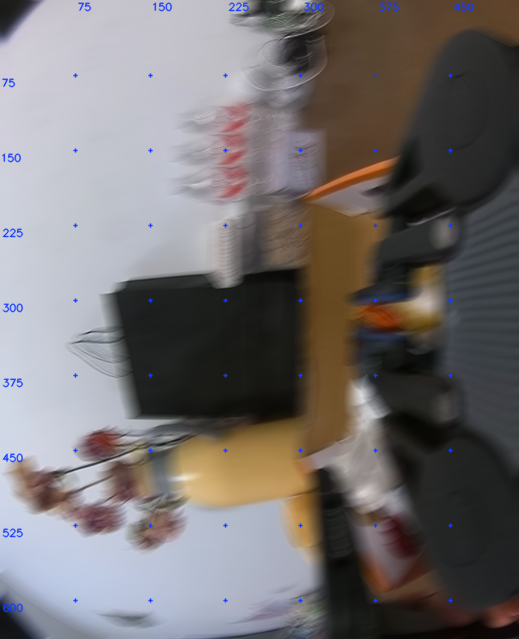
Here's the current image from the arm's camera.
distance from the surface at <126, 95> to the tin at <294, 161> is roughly 379 millimeters
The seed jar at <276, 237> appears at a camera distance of 440 millimeters.
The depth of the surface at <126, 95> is 390 millimeters.
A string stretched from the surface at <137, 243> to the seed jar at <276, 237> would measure 273 millimeters.
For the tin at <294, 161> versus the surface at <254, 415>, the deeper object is the surface at <254, 415>.
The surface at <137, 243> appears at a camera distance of 496 millimeters.
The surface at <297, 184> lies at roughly 421 millimeters from the camera.
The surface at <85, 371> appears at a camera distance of 525 millimeters.
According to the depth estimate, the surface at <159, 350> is 463 millimeters from the camera.
